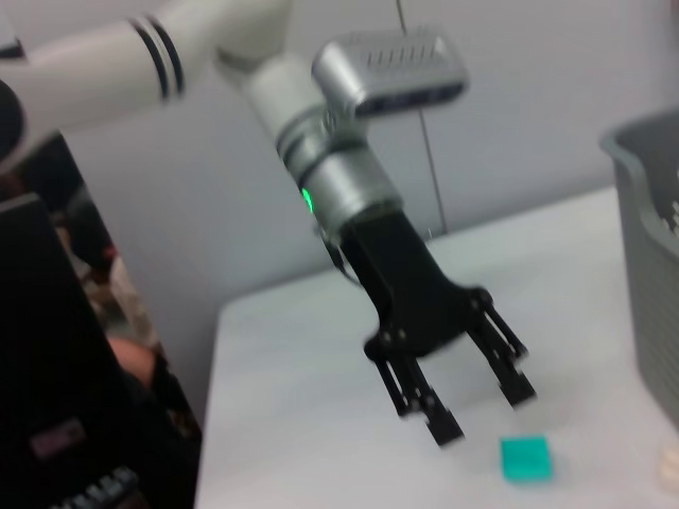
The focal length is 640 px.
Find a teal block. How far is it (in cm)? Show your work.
Location: (525, 457)
Edge pixels: (501, 461), (550, 458)
Apparent span = √((550 - 501)² + (461 - 458)²) = 49 px
Physical span ≈ 3.3 cm
Depth = focal length · physical span / apparent span = 640 · 3.3 / 49 = 43.1 cm
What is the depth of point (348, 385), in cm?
58.4
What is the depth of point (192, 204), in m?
0.755
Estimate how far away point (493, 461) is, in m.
0.458
